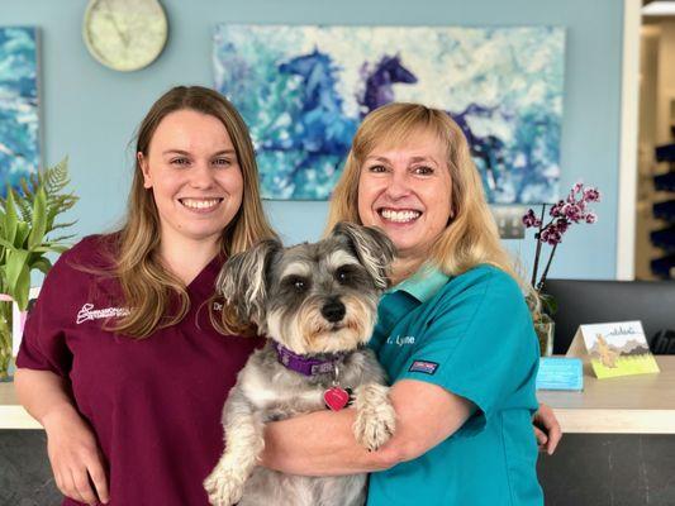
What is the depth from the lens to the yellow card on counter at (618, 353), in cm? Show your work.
Edge pixels: (566, 354), (649, 346)
True span across the line of sight ≈ 26.7 cm
Apparent span = sqrt((649 - 566)^2 + (354 - 346)^2) = 83 px
Focal length ≈ 730 px
Distance = focal length * true span / apparent span = 730 * 26.7 / 83 = 234.8 cm
